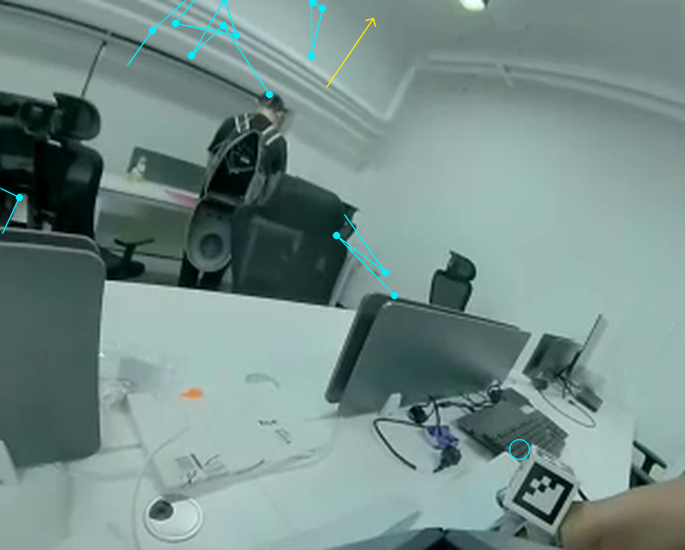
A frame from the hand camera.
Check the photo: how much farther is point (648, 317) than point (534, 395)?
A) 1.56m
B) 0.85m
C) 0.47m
C
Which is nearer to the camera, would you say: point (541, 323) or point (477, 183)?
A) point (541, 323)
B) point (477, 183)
A
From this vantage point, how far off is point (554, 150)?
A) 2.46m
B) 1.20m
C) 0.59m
A
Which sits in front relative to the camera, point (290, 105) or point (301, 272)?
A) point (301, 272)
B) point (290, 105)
A
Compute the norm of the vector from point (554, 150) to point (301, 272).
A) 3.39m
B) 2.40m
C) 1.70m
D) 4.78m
B
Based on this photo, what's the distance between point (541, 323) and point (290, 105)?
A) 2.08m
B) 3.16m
B
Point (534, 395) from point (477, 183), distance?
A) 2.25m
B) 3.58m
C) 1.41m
A
